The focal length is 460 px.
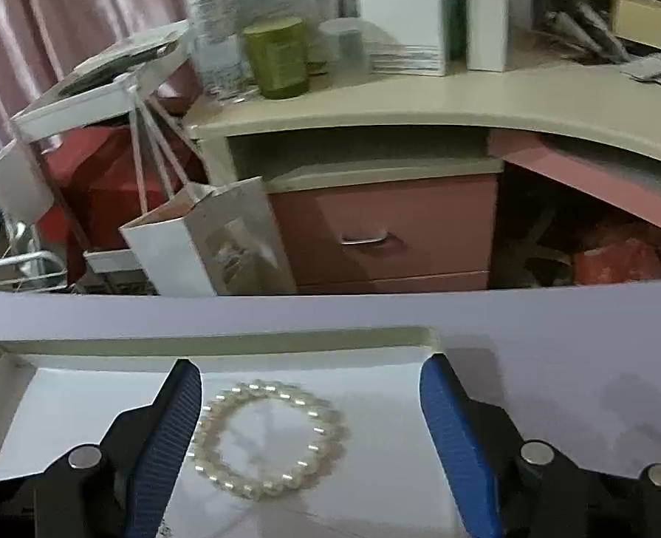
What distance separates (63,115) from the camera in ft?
1.589

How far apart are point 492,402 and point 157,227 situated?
443mm

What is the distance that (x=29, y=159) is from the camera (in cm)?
51.1

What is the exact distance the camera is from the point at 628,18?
1.669 feet

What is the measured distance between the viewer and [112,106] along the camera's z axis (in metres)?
0.477

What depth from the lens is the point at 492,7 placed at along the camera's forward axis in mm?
484

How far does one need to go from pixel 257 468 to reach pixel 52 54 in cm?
92.9

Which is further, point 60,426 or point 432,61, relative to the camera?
point 432,61

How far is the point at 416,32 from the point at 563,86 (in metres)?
0.204

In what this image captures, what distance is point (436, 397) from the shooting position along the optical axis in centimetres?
10.7

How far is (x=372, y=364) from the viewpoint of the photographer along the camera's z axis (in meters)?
0.237

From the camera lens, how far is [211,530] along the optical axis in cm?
18.3

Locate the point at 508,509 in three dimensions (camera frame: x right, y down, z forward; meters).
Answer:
(0.031, 0.042, 0.068)

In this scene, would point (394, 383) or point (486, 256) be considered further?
point (486, 256)

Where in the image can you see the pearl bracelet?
(272, 447)

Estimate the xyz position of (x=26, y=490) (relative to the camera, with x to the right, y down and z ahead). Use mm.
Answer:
(-57, 43, 66)

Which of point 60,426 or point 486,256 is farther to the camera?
point 486,256

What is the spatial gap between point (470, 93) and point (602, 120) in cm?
16.5
